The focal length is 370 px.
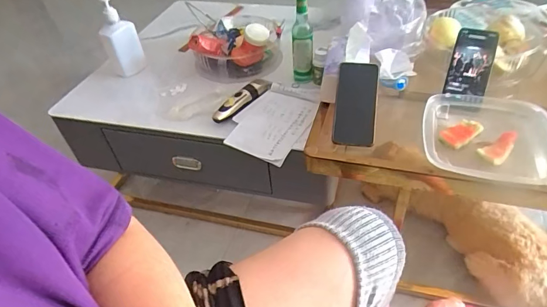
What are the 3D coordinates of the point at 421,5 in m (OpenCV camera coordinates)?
(0.312, -0.312, 0.771)

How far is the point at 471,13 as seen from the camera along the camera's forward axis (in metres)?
1.01

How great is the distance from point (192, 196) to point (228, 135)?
19.58 inches

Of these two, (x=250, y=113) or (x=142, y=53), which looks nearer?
(x=250, y=113)

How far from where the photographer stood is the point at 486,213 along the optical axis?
858 mm

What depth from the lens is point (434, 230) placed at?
99.4cm

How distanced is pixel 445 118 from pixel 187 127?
0.54m

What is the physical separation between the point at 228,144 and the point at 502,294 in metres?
0.69

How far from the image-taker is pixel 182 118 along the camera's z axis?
2.904ft

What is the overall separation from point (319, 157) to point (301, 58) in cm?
34.0

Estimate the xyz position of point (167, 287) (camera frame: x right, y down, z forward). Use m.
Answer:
(-0.075, 0.096, 0.271)

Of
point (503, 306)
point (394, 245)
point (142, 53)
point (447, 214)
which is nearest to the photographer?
point (394, 245)

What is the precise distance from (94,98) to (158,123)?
213mm

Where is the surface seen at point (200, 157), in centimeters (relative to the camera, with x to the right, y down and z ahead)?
(-16.8, 1.0, 88.0)

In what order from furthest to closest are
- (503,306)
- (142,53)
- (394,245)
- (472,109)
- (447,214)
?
(142,53), (447,214), (503,306), (472,109), (394,245)

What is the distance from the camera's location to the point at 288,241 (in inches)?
17.74

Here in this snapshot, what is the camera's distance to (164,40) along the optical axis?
3.970ft

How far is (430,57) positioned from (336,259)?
63.3 cm

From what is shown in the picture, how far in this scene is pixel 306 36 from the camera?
34.43 inches

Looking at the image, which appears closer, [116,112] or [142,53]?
[116,112]

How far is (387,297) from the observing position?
45.3 cm

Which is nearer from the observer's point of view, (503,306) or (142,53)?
(503,306)

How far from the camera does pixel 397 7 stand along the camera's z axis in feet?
2.48
